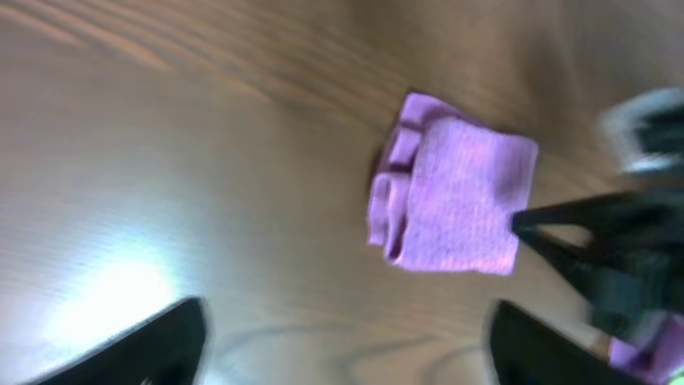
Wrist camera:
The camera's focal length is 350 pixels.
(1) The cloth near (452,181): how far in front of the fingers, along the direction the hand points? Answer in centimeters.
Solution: 22.2cm.
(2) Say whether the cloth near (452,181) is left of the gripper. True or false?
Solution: False.
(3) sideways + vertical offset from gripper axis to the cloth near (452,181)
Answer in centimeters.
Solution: Right by 9.9cm, then down by 5.9cm.
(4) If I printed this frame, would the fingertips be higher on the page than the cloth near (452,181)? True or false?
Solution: False.
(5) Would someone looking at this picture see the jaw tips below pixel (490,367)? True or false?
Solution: False.
